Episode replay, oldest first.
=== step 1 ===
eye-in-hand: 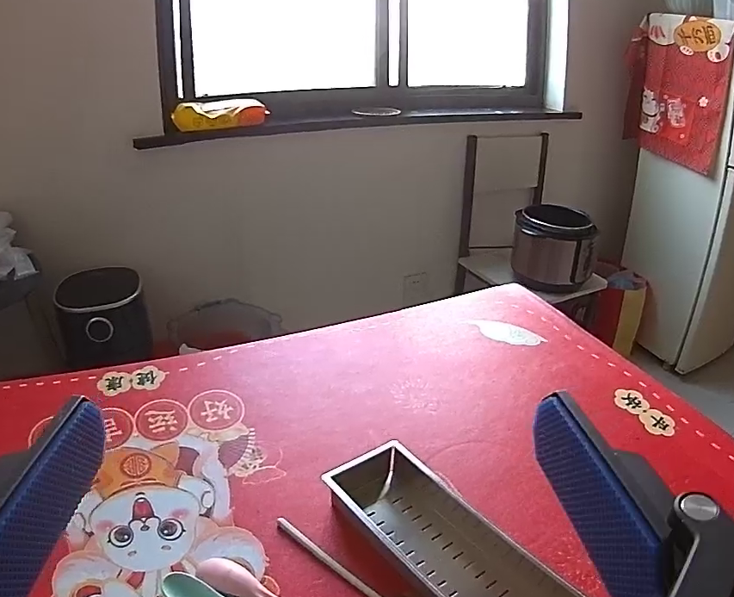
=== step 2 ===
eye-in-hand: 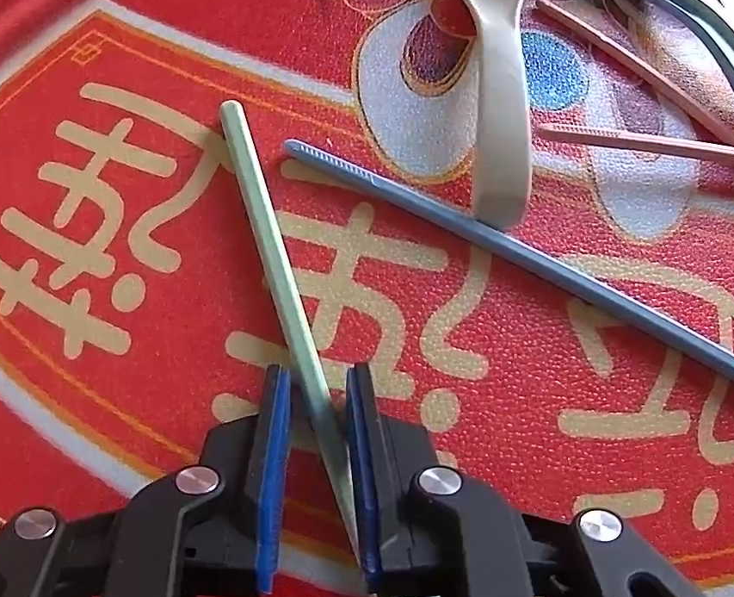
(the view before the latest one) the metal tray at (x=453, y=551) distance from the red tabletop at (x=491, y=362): 0.3 metres
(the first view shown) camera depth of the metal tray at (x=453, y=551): 0.5 metres
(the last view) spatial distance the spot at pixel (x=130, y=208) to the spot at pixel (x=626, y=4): 0.2 metres
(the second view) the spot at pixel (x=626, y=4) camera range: 0.2 metres
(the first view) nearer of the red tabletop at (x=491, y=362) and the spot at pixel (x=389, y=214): The red tabletop at (x=491, y=362)
